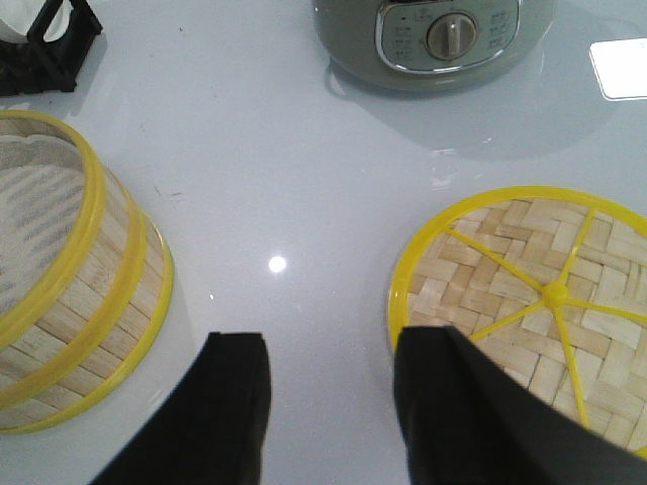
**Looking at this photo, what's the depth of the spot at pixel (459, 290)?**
359 mm

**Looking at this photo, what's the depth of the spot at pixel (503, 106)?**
486 mm

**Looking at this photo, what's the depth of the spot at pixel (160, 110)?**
555 mm

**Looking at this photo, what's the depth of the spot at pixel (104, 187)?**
347 mm

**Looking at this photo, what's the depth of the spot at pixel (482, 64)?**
449 mm

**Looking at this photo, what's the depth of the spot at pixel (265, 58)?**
578 mm

